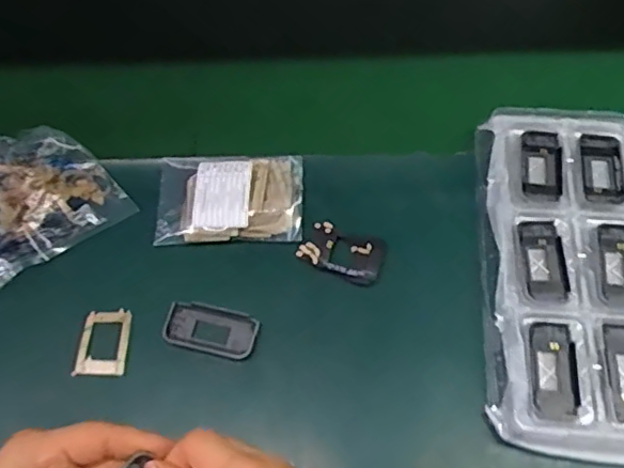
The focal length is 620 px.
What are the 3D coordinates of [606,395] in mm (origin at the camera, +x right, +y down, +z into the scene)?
(222, 122, 470)

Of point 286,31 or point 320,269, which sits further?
point 286,31

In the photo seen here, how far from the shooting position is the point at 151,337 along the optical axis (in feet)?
1.99

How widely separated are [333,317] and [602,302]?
22.5 centimetres

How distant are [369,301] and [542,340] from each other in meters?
0.15

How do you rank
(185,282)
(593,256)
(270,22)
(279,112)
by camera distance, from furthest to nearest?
(270,22) > (279,112) > (185,282) > (593,256)

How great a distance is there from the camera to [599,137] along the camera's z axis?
1.894 ft

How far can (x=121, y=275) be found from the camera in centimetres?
58.4

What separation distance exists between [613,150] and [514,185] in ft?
0.33

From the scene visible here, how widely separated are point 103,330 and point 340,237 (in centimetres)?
22.3

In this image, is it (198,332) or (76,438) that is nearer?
(76,438)

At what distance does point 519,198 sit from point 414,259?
0.11m

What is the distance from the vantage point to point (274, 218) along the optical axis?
0.56 m

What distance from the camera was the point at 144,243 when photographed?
1.885 ft

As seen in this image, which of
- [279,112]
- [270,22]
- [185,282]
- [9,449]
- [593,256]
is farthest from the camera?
[270,22]

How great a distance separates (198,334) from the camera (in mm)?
534

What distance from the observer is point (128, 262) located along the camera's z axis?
58.0 centimetres

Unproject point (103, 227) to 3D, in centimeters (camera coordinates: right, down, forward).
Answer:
(-19.3, -0.6, 57.8)

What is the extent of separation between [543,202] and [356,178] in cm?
16.9

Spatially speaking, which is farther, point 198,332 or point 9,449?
point 198,332

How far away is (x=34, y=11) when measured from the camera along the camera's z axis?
90.1 centimetres

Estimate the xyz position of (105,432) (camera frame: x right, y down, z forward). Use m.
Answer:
(-0.119, 0.114, 0.359)

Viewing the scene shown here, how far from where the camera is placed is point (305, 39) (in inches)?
46.11
